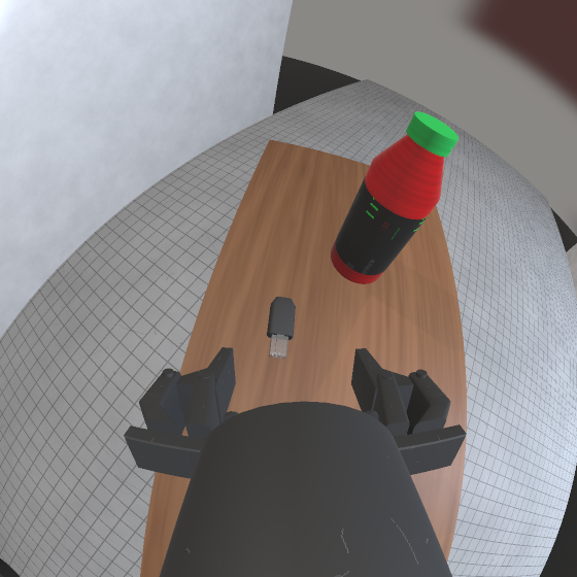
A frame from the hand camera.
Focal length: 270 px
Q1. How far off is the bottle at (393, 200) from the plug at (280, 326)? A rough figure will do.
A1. around 112mm

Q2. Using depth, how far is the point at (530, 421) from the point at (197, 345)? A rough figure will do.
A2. around 347mm

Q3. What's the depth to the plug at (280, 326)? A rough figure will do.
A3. around 186mm

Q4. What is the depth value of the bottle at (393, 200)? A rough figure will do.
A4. around 149mm

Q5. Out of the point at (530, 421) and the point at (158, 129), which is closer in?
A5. the point at (530, 421)

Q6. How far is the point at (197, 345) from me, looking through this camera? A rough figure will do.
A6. around 180mm

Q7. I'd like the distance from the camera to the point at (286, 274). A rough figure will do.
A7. around 221mm

